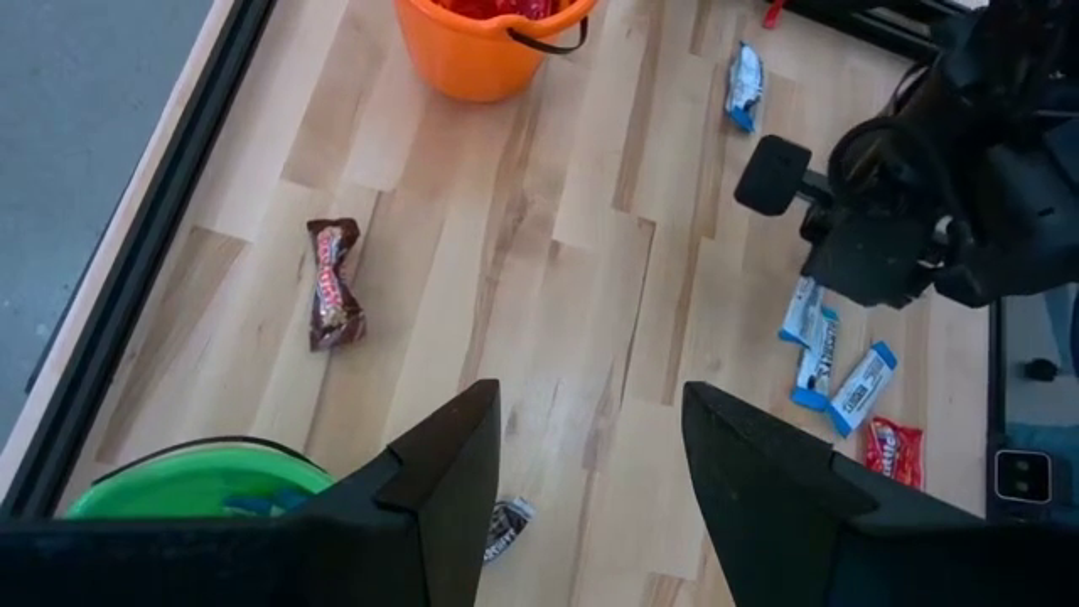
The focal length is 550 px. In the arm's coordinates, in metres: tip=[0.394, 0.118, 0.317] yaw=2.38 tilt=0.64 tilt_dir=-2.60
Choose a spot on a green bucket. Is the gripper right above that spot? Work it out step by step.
Green bucket: at (181, 481)
Going straight down, the gripper lands at: (478, 441)
Gap right in the picture ≈ -0.155 m
Gap up in the picture ≈ -0.024 m
Picture right, in the arm's axes = (cos(yaw), sin(yaw)) = (cos(2.38), sin(2.38)) = (-0.724, 0.690)
Picture up, in the arm's axes = (-sin(yaw), cos(yaw)) = (-0.690, -0.724)
Move = gap right × picture right + gap up × picture up = -0.155 × (-0.724, 0.690) + (-0.024) × (-0.690, -0.724) = (0.129, -0.090) m
Goal = tip + move = (0.394, 0.118) + (0.129, -0.090) = (0.523, 0.028) m
Distance to move = √(0.129² + (-0.090)²) = 0.157 m
Lined up (within 0.02 m)? 0.157 ≥ 0.02, so no
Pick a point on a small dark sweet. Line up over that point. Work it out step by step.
Small dark sweet: at (339, 319)
Going straight down, the gripper lands at: (478, 441)
Gap right in the picture ≈ -0.103 m
Gap up in the picture ≈ 0.082 m
Picture right, in the arm's axes = (cos(yaw), sin(yaw)) = (cos(2.38), sin(2.38)) = (-0.724, 0.690)
Picture up, in the arm's axes = (-sin(yaw), cos(yaw)) = (-0.690, -0.724)
Move = gap right × picture right + gap up × picture up = -0.103 × (-0.724, 0.690) + 0.082 × (-0.690, -0.724) = (0.018, -0.130) m
Goal = tip + move = (0.394, 0.118) + (0.018, -0.130) = (0.412, -0.012) m
Distance to move = √(0.018² + (-0.130)²) = 0.131 m
Already lined up (within 0.02 m)? 0.131 ≥ 0.02, so no
